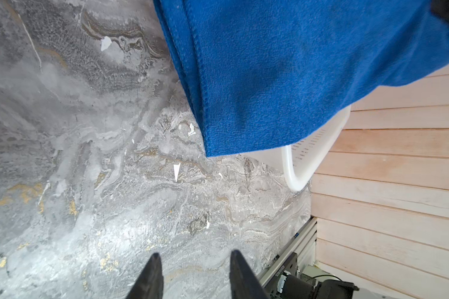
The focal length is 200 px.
**which way to nudge the arm for the blue towel at (286, 39), left or right**
right

**What advance is still needed to bring the fingertips level with the blue towel at (286, 39)?**
approx. 10.3 centimeters

**In the eye-in-hand camera, how far vertically is the blue towel at (286, 39) from the gripper's approach line?**
8.8 centimeters up

